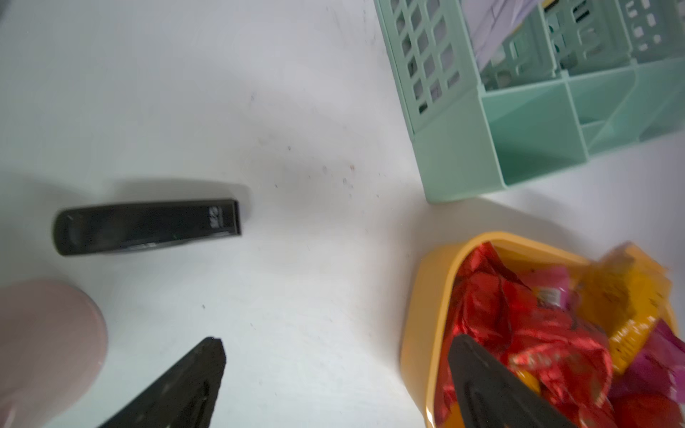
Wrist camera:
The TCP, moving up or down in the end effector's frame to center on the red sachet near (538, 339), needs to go 4.7 cm down.
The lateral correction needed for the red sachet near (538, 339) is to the right.
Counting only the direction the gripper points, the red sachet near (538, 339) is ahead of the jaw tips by 3.7 cm.
